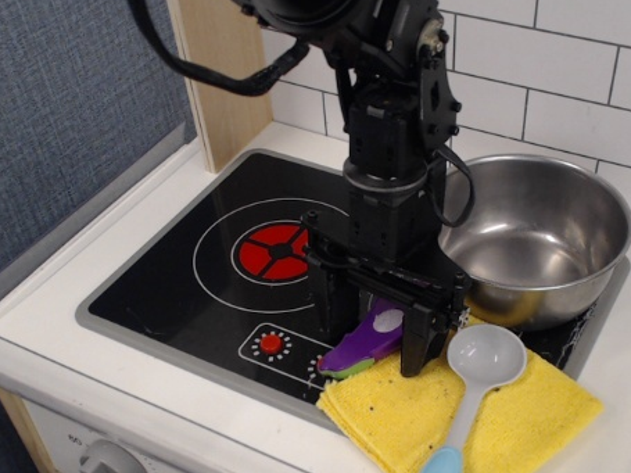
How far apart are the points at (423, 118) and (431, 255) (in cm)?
8.1
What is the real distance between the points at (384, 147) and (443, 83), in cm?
3.8
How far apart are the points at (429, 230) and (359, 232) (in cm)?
3.9
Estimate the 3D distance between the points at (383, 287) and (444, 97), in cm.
10.6
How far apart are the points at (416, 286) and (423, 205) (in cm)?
4.2
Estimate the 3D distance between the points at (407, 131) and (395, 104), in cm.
1.4
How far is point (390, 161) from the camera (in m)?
0.380
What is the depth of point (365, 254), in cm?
42.1
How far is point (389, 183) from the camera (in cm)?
38.7
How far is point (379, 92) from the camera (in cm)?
38.2
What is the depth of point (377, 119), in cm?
37.1
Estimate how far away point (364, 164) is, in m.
0.389
